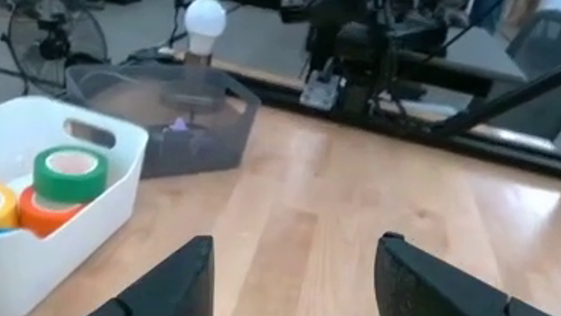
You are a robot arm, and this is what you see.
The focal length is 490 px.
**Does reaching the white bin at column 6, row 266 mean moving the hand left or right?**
Should be left.

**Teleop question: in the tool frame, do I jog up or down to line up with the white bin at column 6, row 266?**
The gripper should go down.

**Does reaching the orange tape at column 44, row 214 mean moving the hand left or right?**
Should be left.

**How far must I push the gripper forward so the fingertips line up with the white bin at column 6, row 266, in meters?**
Looks like 0.163 meters.

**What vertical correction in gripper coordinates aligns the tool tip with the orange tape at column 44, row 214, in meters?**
Shift 0.112 meters down.

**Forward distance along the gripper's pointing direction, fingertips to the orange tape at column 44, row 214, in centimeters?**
25.1 centimeters along the approach axis.

